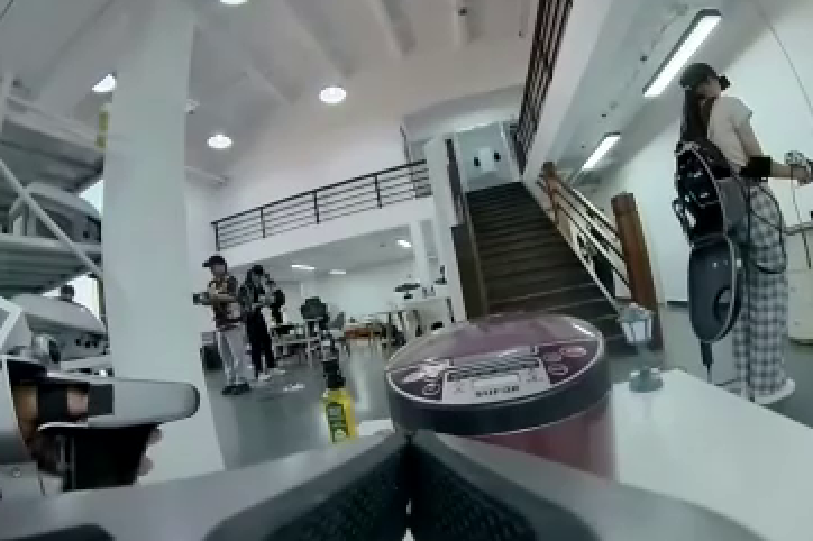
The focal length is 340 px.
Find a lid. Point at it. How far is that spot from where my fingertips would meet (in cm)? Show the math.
Where the fingertips would meet: at (398, 428), depth ≈ 10.7 cm
Lid: at (519, 371), depth ≈ 27.4 cm
Ahead = object depth - fingertip depth = 27.4 - 10.7 = 16.7 cm
Right of the fingertips ≈ 9.2 cm
Down from the fingertips ≈ 3.3 cm
Distance = sqrt(ahead^2 + right^2 + down^2) = sqrt(16.7^2 + 9.2^2 + 3.3^2) = 19.3 cm
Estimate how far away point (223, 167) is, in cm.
804.7
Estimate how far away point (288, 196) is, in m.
7.722
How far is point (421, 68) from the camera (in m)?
7.042
